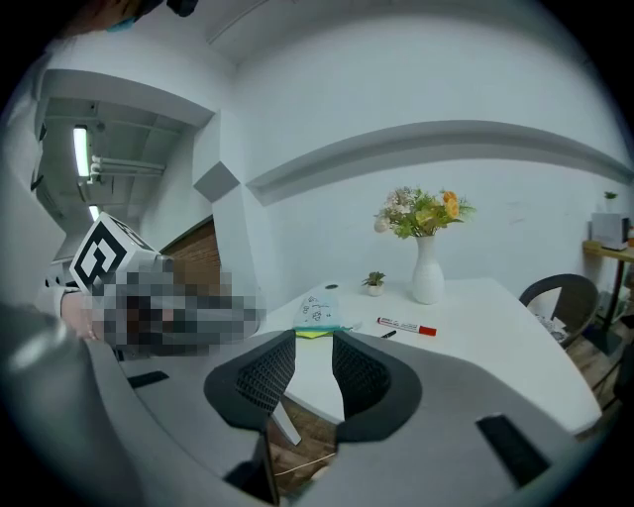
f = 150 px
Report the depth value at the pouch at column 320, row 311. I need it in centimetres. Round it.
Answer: 40 cm
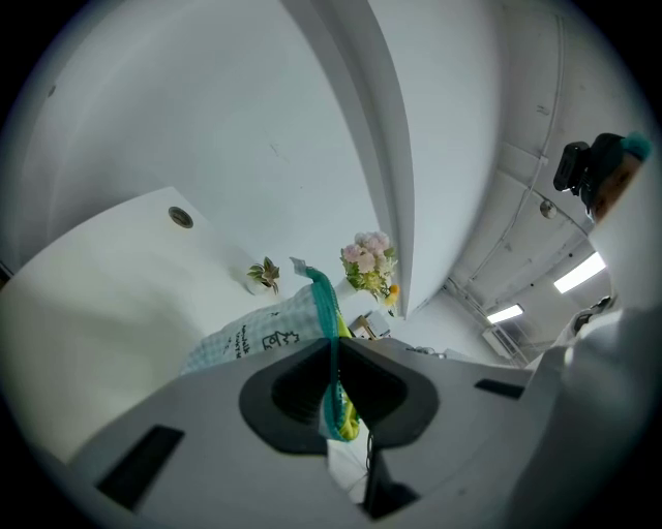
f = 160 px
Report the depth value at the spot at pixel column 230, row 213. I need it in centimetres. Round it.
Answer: 48 cm
